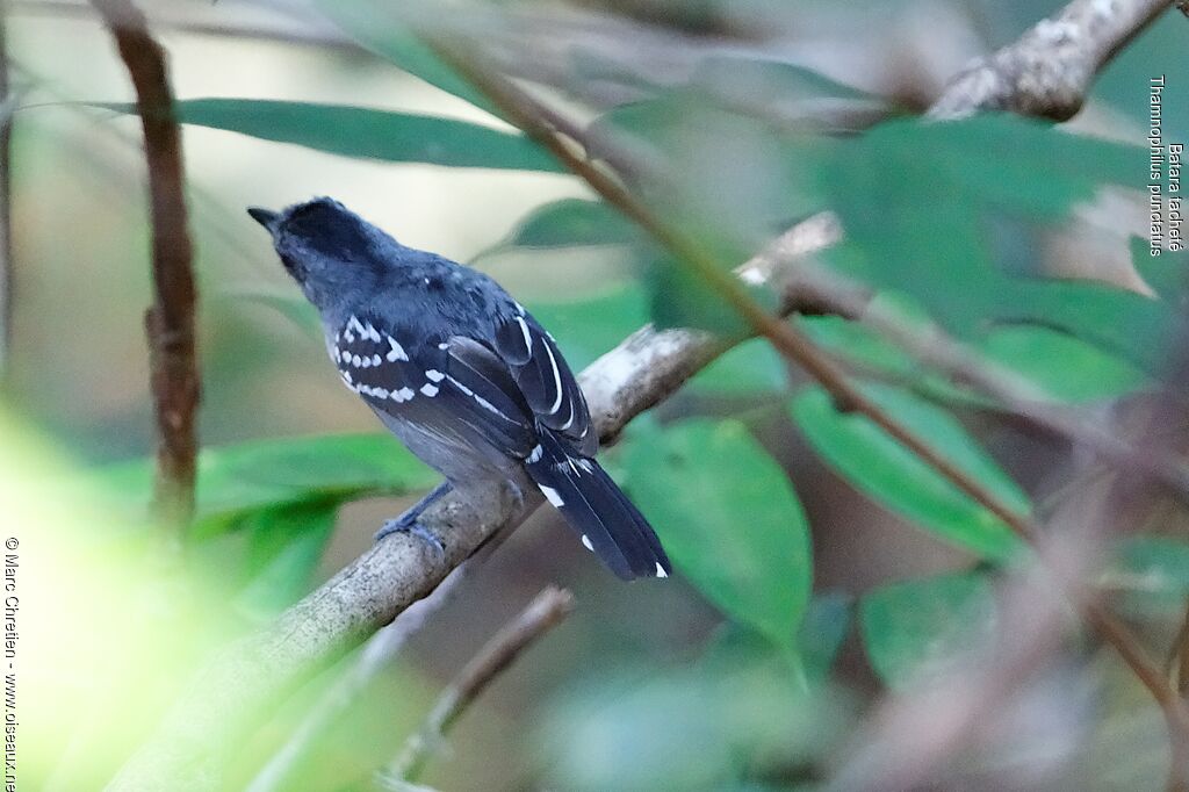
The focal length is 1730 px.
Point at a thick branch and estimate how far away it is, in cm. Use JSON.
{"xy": [389, 577], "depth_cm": 39.7}
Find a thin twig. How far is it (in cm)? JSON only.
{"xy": [476, 682], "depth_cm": 40.8}
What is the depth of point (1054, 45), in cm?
43.3
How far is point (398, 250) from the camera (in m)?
0.536
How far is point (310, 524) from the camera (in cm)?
43.9
